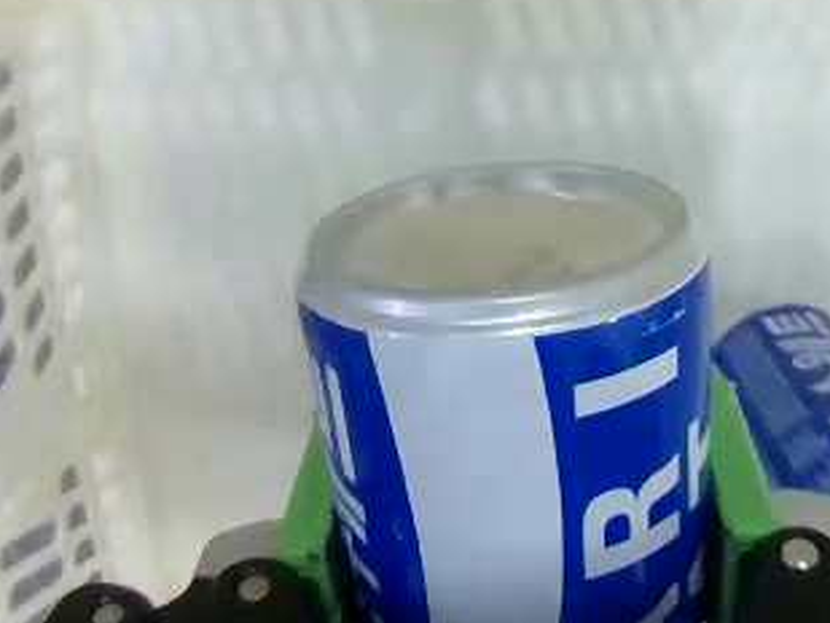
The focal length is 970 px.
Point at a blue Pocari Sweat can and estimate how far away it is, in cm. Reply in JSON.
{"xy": [503, 315], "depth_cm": 9.9}
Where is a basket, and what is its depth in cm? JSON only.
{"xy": [1, 95], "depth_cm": 21.8}
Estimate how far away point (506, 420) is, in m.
0.101
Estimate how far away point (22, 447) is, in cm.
21.9
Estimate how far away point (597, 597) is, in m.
0.107
